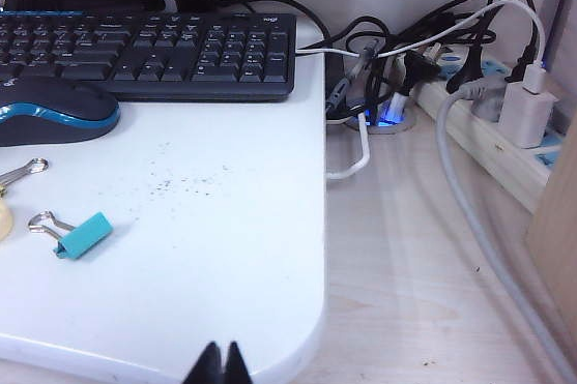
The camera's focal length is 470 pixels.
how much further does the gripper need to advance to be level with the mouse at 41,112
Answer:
22.2 cm
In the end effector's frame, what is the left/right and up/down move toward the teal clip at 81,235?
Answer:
Left 8.8 cm / down 7.1 cm
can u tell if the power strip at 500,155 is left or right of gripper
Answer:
Right
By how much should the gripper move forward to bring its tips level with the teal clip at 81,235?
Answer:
11.8 cm
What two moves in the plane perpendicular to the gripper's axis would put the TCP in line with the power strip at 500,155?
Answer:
Right 18.5 cm / down 10.6 cm
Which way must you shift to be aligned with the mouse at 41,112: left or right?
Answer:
Left
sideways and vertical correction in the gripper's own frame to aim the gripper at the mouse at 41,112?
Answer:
Left 14.8 cm / down 5.3 cm
